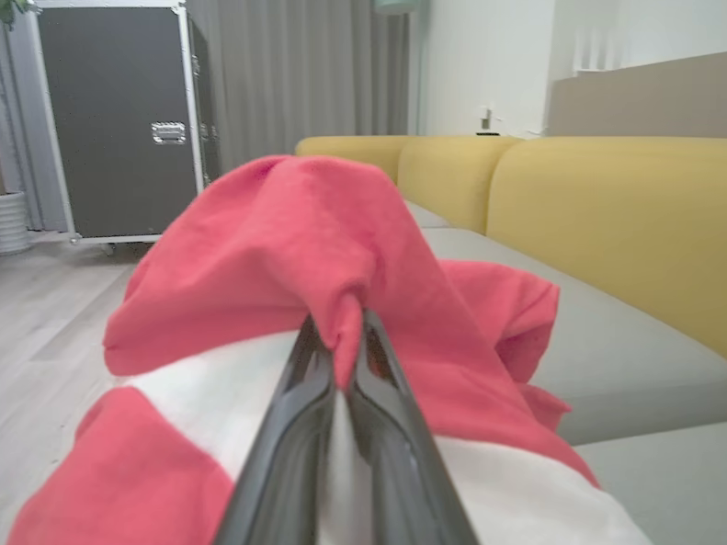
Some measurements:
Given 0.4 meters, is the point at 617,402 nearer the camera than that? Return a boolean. False
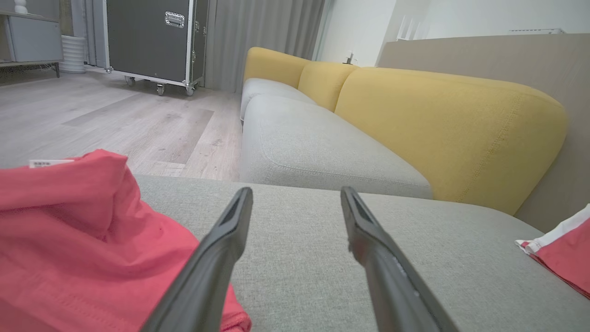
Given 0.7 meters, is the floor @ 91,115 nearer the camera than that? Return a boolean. False
